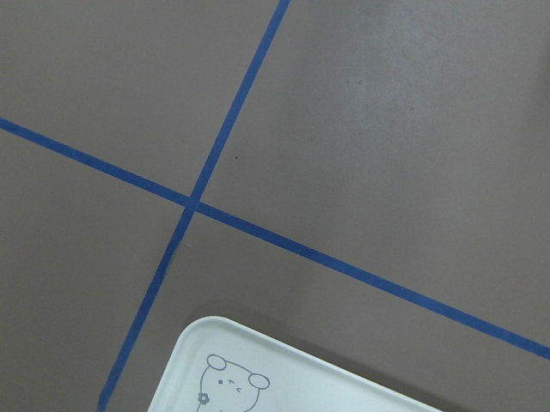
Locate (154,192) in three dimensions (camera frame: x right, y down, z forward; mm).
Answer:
(-115, -11, 378)

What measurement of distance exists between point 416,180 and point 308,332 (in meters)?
0.173

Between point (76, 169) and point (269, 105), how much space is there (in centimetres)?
19.6

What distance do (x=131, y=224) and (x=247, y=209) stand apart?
11.2cm

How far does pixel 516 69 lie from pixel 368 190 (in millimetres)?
185

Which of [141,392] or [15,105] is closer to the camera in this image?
[141,392]

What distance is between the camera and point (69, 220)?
37.8 centimetres

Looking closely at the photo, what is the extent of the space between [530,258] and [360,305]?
16.1 cm

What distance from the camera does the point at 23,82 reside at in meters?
0.394

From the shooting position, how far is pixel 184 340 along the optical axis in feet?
1.169

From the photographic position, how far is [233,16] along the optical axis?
39.4cm

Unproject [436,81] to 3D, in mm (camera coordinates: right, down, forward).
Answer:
(155, -118, 380)

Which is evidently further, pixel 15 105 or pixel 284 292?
pixel 15 105

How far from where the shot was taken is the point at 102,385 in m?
0.361

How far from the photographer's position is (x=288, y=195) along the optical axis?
0.374 metres

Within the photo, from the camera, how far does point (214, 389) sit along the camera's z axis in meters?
0.355

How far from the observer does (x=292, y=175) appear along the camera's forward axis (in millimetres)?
376

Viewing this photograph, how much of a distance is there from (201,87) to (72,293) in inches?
9.07

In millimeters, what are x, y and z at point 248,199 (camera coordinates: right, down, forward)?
(-25, -5, 375)

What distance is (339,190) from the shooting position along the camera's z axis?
0.373 meters
